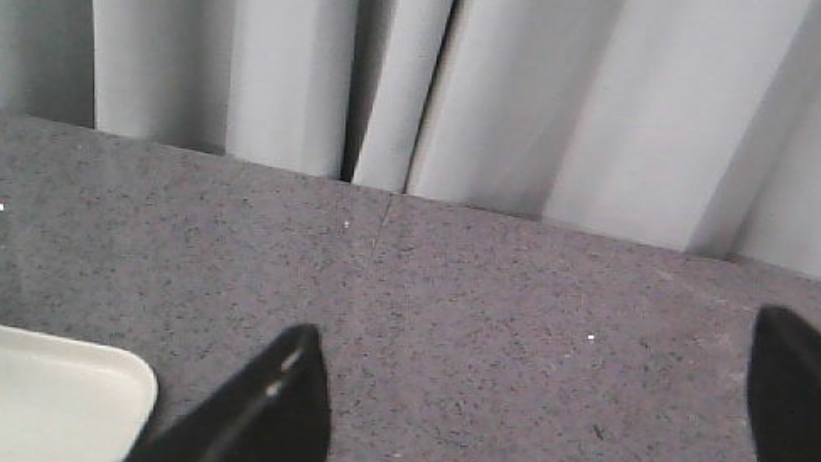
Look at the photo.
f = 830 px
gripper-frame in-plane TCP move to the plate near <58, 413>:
left 25 cm, then down 21 cm
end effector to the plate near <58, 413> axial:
26 cm
